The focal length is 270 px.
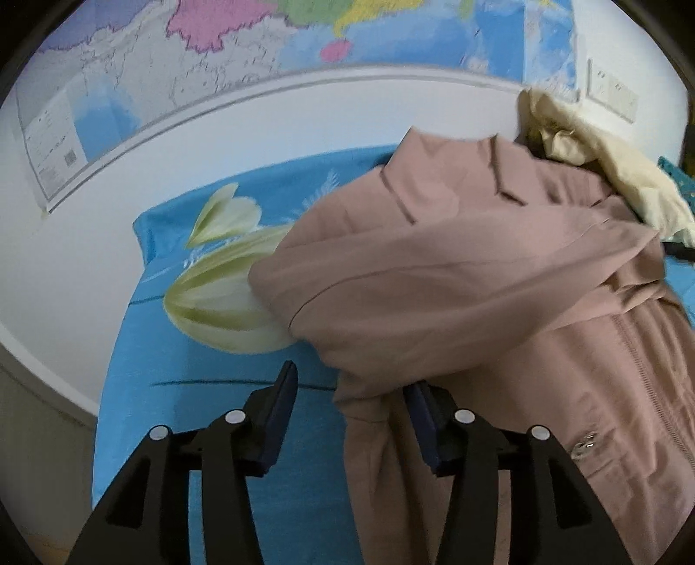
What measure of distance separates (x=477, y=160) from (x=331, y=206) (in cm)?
20.7

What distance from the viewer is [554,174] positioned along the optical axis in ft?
0.813

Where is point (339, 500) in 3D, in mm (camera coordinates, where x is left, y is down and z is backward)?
(5, 112, -115)

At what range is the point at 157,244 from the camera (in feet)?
1.022

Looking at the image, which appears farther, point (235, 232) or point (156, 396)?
point (235, 232)

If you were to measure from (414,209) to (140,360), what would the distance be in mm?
289

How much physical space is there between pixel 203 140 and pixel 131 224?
18.1 cm

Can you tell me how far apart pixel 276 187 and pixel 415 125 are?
197 mm

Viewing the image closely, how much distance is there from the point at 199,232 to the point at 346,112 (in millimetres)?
247

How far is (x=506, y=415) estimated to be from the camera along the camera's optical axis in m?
0.125

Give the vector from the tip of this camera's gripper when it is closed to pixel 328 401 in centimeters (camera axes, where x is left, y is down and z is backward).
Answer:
(1.2, 3.0, -2.5)

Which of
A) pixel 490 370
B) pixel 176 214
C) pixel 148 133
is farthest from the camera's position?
pixel 176 214

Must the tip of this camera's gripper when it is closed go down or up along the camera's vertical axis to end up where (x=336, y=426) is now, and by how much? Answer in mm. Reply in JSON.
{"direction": "down", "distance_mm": 42}

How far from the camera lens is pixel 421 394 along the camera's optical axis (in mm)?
92

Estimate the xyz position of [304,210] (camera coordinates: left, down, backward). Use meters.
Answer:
(0.057, -0.110, -0.331)

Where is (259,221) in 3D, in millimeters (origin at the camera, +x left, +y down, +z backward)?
(118, -98, -330)

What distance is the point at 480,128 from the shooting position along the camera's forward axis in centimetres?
29.5

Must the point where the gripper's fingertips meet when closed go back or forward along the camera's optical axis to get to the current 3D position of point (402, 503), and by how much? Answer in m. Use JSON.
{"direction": "back", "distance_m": 0.028}

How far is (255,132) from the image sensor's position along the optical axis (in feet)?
0.868

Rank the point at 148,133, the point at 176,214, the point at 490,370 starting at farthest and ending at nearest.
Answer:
the point at 176,214
the point at 148,133
the point at 490,370

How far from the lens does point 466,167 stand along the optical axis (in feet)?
0.899

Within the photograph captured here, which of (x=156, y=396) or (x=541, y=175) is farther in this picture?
(x=541, y=175)

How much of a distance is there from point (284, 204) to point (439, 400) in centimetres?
30.4

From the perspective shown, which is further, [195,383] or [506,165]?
[506,165]

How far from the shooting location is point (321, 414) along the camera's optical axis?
15.0cm

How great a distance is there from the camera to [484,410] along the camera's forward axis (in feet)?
0.428

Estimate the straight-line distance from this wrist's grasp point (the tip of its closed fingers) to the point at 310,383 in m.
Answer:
0.047
